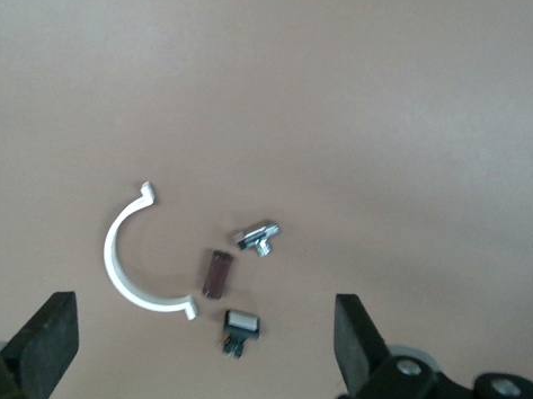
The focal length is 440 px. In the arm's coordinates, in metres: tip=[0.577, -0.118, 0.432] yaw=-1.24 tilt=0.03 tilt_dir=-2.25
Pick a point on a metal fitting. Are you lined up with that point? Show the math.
Metal fitting: pixel (256, 236)
Where the gripper would land: (221, 164)
Gap right in the picture ≈ 0.045 m
Gap up in the picture ≈ -0.098 m
Picture right, in the arm's axes = (cos(yaw), sin(yaw)) = (cos(-1.24), sin(-1.24)) = (0.325, -0.946)
Picture up, in the arm's axes = (-sin(yaw), cos(yaw)) = (0.946, 0.325)
Move = gap right * picture right + gap up * picture up = 0.045 * (0.325, -0.946) + (-0.098) * (0.946, 0.325) = (-0.078, -0.074) m
New position = tip + move = (0.577, -0.118) + (-0.078, -0.074) = (0.499, -0.192) m
Distance to move = sqrt((-0.078)^2 + (-0.074)^2) = 0.108 m
Lined up (within 0.02 m)? 0.108 >= 0.02, so no
